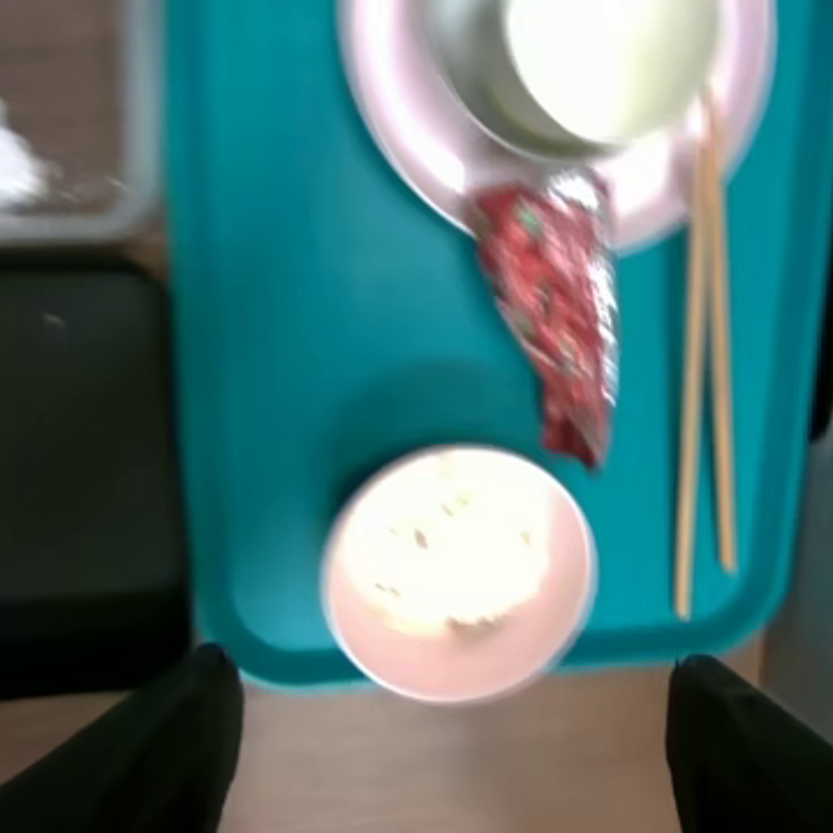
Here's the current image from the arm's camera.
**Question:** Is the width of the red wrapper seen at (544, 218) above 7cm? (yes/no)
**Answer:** No.

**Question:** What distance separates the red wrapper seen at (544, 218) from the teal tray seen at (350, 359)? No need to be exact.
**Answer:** 11cm.

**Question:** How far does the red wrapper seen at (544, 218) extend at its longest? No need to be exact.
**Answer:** 12cm.

